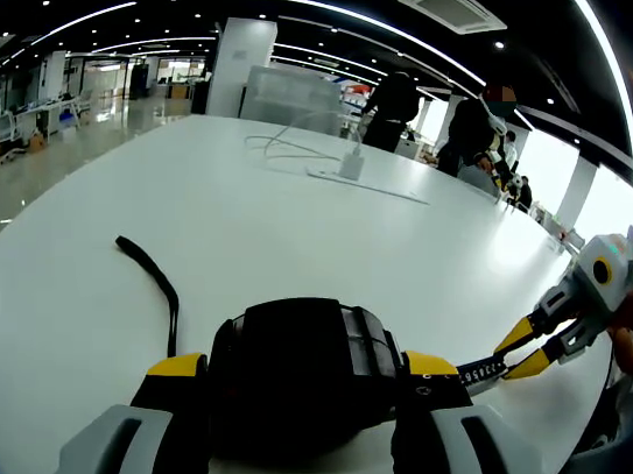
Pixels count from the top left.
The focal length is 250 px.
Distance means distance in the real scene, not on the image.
How far off is the spot at pixel x=273, y=247 from the spot at pixel x=498, y=228?

0.697 meters

how far is the spot at pixel x=440, y=326 from the spot at pixel x=164, y=163 in real life

0.479 meters

Please determine how far apart the spot at pixel x=257, y=266 and the spot at pixel x=396, y=66 are.

6.696 meters

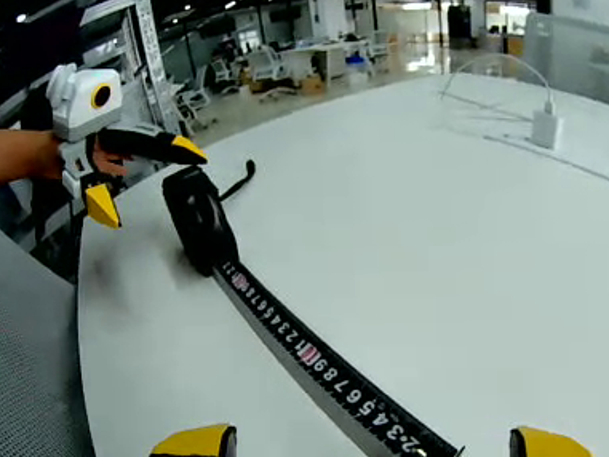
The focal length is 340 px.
How far off is the spot at pixel x=494, y=277 from the spot at pixel x=381, y=218?

0.122 meters

how far is the spot at pixel x=560, y=106 from the spot at pixel x=392, y=141 in real life

0.481 meters

Please determine how far apart the spot at pixel x=427, y=413 and the spot at pixel x=563, y=352 are.

0.095 meters

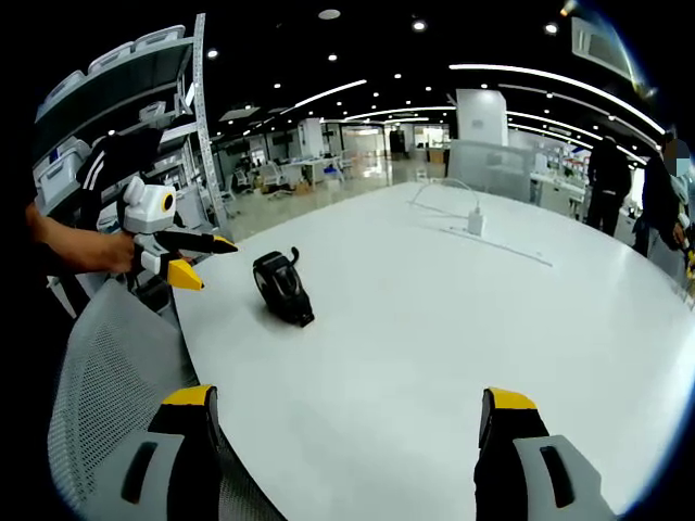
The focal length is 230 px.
How far off is the spot at pixel x=270, y=182 from the spot at pixel x=405, y=128?

3.513 meters

how far is the spot at pixel x=210, y=320 from the spot at pixel x=417, y=155 in real life

5.896 meters

Please determine how far apart the spot at pixel x=323, y=446 and the spot at pixel x=405, y=112 are.

6.239 meters

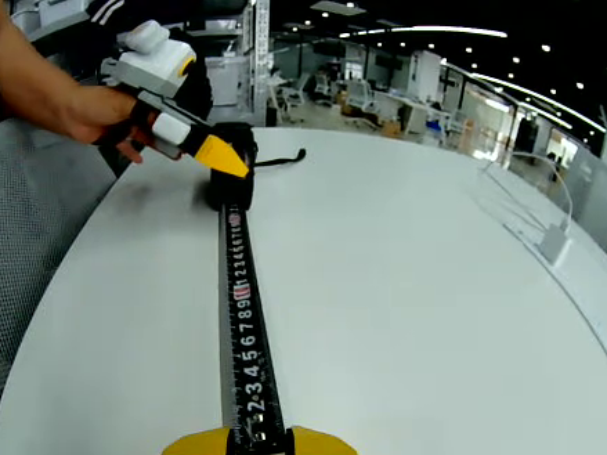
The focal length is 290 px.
How far off is the spot at pixel x=353, y=264 from the spot at pixel x=125, y=277?

0.186 meters

how far is the spot at pixel x=391, y=275 from the spot at pixel x=314, y=333 in real life

0.096 meters

Please determine how far apart the spot at pixel x=65, y=101 and the spot at pixel x=313, y=85 are.

5.453 meters

